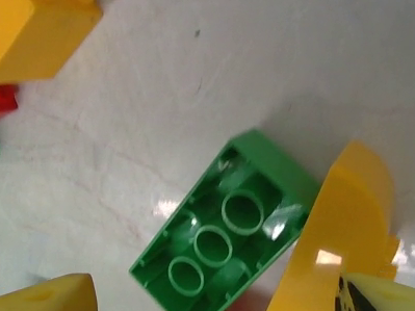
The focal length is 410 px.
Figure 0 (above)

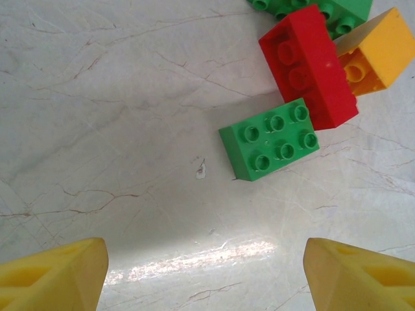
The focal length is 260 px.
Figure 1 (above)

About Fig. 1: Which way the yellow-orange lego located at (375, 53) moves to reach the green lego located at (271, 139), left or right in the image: left.
